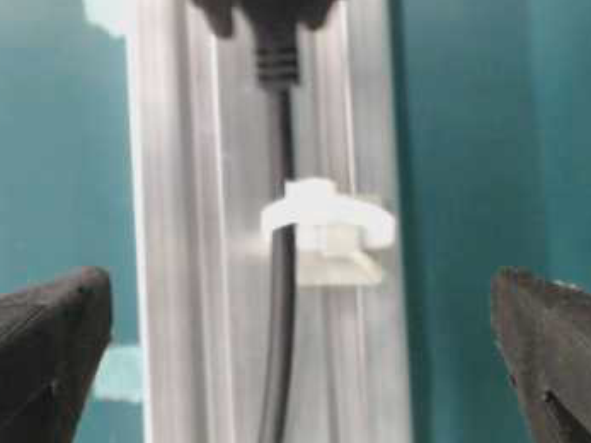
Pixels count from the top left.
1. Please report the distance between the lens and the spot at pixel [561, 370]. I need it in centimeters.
12.1 centimeters
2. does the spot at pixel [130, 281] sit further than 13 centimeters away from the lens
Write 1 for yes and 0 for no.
1
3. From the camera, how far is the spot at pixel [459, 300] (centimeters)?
28.0 centimeters
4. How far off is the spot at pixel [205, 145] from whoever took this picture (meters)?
0.261 meters
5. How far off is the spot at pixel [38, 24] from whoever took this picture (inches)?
10.8 inches
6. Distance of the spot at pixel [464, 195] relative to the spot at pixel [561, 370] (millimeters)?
165 millimeters
